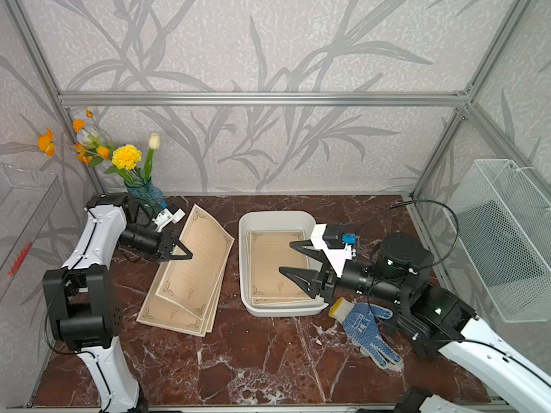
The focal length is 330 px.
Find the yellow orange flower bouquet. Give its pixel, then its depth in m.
(92, 143), 1.014 m
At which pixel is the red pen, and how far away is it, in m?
(23, 253), 0.684 m
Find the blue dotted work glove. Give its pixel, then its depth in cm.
(361, 322), 91.1 cm
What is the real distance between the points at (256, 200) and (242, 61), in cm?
48.3
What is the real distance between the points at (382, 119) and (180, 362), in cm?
93.6
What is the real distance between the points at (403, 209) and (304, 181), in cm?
37.1
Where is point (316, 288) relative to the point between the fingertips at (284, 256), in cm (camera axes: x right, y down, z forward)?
4.5, 4.6, -6.0
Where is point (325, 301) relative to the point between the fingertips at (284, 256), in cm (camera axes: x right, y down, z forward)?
6.6, 7.2, -4.1
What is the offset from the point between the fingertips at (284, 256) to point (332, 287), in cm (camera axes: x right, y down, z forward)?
6.6, 4.1, -8.1
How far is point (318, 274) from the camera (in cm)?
53.6
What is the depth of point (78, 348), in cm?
54.0
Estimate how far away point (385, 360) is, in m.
0.851
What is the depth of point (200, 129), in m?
1.067
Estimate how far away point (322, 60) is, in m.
0.906
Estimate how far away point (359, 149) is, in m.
1.134
